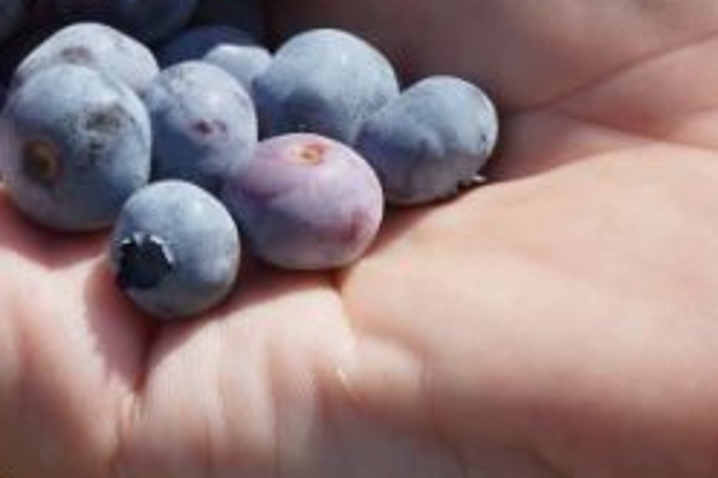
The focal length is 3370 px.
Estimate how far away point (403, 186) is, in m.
0.36
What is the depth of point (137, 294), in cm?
34.8
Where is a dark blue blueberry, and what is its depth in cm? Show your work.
Pixel: (73, 146)
Endpoints: (68, 62), (76, 230)
Size in pixels = sqrt((76 - 68)^2 + (230 - 62)^2) = 168 px
True size ≈ 1.8 cm
Depth = focal length * true size / size in pixels = 3370 * 1.8 / 168 = 36.1 cm
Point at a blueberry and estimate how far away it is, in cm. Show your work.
Pixel: (305, 201)
Endpoints: (227, 186), (380, 218)
Size in pixels = sqrt((380 - 227)^2 + (218 - 186)^2) = 156 px
True size ≈ 1.6 cm
Depth = focal length * true size / size in pixels = 3370 * 1.6 / 156 = 34.6 cm
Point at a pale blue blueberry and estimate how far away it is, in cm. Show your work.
Pixel: (322, 85)
Endpoints: (256, 102), (392, 68)
Size in pixels = sqrt((392 - 256)^2 + (102 - 68)^2) = 140 px
True size ≈ 1.5 cm
Depth = focal length * true size / size in pixels = 3370 * 1.5 / 140 = 36.1 cm
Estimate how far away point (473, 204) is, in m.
0.36
